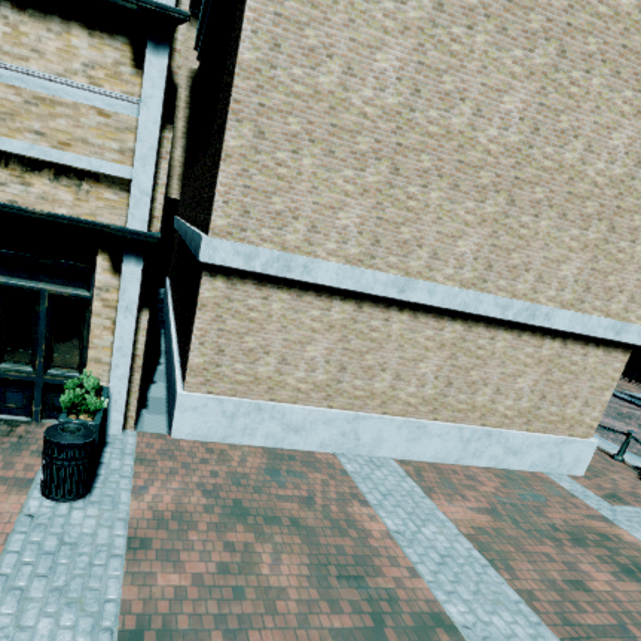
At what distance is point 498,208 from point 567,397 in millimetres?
4490

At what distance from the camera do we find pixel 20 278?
6.99m

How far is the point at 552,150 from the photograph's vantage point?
9218 mm

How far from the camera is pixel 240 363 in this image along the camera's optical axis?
27.0ft

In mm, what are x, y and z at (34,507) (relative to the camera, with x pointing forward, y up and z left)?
(5259, -2312, 3525)

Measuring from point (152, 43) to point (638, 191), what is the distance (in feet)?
29.1

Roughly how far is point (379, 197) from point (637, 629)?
23.3 ft

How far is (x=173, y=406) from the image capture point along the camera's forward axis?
27.4 ft

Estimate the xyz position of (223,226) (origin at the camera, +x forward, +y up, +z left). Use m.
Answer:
(7.67, 1.44, 1.57)

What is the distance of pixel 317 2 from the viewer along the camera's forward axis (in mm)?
7464

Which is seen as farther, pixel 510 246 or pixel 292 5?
pixel 510 246

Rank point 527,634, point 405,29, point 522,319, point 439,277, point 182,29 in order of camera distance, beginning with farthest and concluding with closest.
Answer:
point 522,319 → point 439,277 → point 405,29 → point 182,29 → point 527,634

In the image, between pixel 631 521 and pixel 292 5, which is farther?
pixel 631 521

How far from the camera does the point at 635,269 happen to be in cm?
1043

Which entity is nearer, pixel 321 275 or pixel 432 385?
pixel 321 275

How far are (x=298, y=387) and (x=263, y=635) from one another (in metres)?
4.71

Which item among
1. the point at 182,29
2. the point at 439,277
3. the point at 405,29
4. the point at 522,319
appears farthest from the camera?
the point at 522,319

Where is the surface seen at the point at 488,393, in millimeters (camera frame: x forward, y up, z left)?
(10059, -1563, -3366)

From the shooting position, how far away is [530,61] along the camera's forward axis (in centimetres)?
871

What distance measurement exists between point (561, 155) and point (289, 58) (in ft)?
16.6

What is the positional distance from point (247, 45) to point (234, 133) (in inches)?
45.0

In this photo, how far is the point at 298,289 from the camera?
8.28m

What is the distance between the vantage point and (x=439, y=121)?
8442 millimetres
